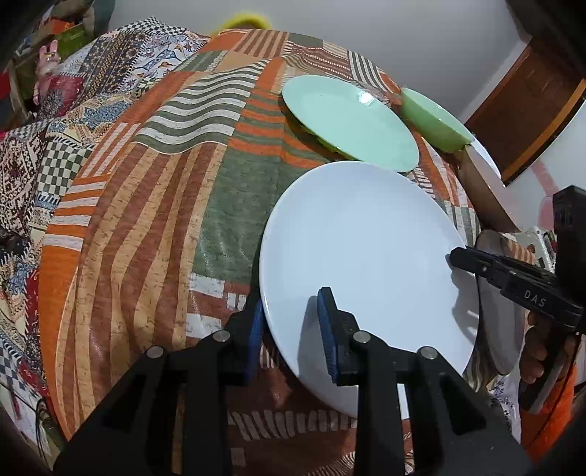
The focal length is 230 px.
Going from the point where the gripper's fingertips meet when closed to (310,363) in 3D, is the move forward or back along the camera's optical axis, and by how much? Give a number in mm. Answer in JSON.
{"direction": "back", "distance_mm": 32}

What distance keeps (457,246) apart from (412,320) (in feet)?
0.307

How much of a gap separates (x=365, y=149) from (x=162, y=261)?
21.2cm

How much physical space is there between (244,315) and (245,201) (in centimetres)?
7.2

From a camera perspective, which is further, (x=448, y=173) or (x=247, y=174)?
(x=448, y=173)

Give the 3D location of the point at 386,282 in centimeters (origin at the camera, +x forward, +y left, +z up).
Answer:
(14.6, -6.5, -3.2)

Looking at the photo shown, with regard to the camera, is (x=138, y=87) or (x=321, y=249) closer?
(x=321, y=249)

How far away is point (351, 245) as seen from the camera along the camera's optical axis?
0.484 ft

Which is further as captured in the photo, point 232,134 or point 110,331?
point 232,134

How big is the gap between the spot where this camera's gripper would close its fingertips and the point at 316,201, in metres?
0.061

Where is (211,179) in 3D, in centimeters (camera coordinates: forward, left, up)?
(13.8, 5.4, 3.8)

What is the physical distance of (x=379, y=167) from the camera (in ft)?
0.567

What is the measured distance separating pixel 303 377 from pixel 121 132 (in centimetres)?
33.0

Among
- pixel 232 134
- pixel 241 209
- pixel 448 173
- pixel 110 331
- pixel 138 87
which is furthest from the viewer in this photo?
pixel 138 87

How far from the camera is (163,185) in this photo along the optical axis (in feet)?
0.473

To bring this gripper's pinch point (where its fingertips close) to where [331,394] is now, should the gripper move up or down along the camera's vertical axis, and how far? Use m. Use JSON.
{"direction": "down", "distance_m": 0.044}

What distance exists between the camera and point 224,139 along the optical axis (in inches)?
6.32

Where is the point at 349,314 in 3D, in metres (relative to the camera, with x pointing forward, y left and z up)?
(0.095, -0.025, -0.035)

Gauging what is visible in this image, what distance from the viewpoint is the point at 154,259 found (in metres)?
0.112

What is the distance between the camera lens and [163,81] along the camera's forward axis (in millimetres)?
280

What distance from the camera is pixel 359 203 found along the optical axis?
16.0cm

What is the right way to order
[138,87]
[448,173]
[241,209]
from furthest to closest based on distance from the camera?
1. [138,87]
2. [448,173]
3. [241,209]

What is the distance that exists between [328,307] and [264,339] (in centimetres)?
3.8

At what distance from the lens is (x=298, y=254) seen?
12.7 centimetres

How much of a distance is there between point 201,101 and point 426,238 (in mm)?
263

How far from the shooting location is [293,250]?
0.126 meters

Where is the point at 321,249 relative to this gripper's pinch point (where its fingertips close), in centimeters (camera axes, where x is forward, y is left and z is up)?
(0.6, -1.7, 2.7)
